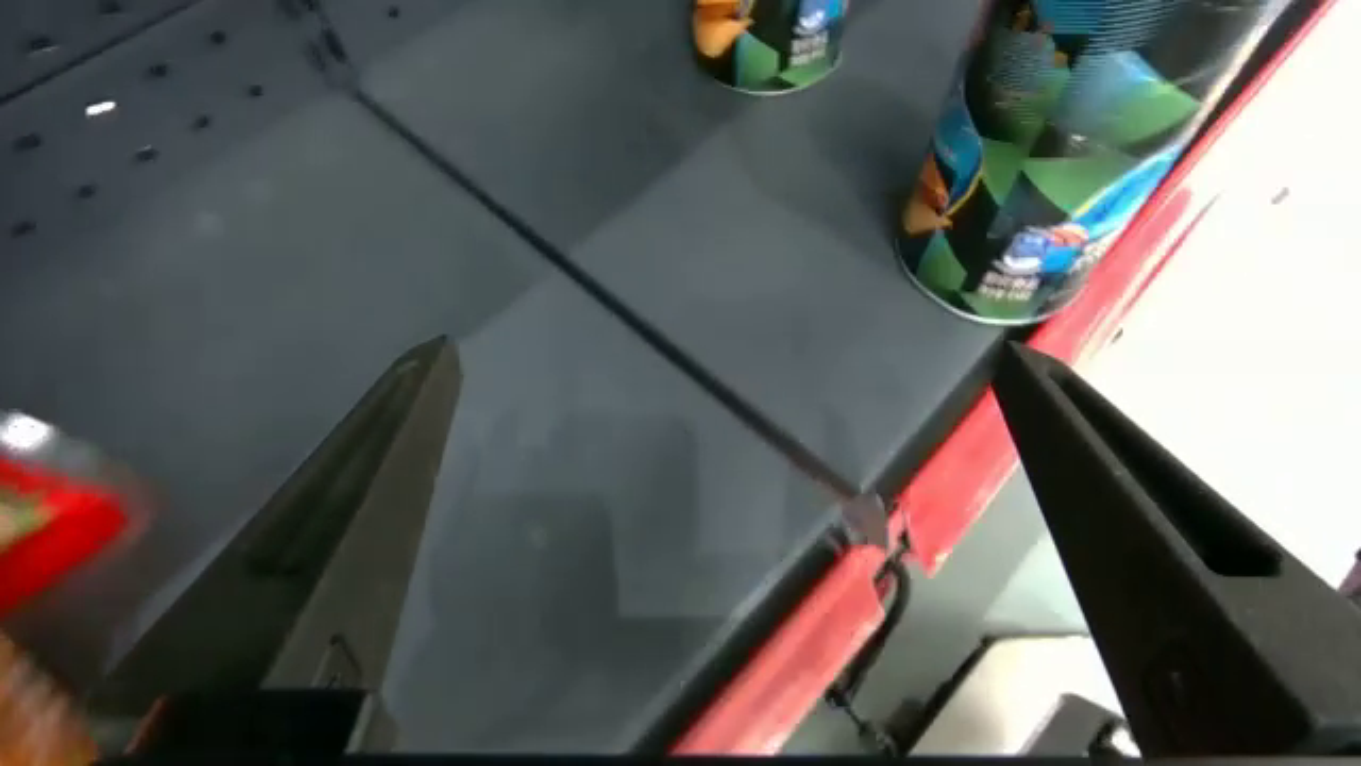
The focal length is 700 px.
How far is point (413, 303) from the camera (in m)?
0.26
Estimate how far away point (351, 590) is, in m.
0.08
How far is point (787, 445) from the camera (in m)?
0.22
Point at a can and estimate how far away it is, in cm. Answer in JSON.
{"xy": [1089, 88], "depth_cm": 16.7}
